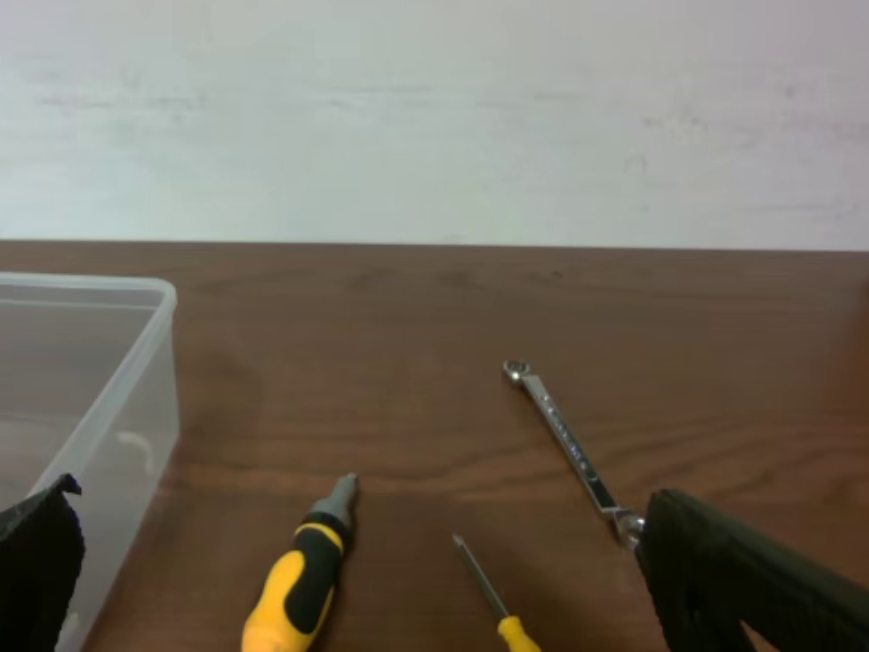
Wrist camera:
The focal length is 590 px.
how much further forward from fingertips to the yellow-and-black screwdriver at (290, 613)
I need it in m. 0.091 m
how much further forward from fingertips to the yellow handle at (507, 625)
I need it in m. 0.099 m
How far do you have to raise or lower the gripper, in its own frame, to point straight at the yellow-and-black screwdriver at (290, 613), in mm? down: 128 mm
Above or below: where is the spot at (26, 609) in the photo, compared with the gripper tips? below
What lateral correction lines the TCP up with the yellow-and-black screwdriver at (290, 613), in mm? left: 26 mm
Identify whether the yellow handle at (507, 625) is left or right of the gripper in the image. right
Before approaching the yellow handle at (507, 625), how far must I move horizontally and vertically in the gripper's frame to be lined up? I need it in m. right: 0.064 m, then down: 0.146 m
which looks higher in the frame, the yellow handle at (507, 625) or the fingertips the fingertips
